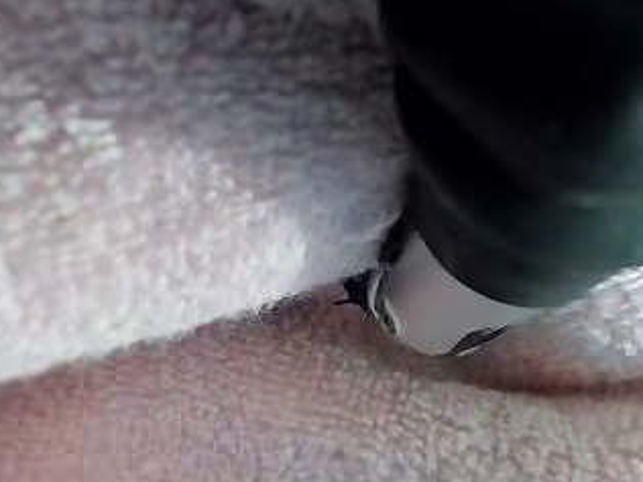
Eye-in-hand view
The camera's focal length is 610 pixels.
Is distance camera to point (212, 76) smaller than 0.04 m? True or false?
false
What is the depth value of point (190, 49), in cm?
About 8.1 cm.
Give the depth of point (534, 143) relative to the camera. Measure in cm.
Its depth is about 6.3 cm.
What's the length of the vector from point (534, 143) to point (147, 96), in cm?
Close to 5.0 cm.
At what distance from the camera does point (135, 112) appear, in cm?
The depth is 8.2 cm.
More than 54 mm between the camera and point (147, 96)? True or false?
true
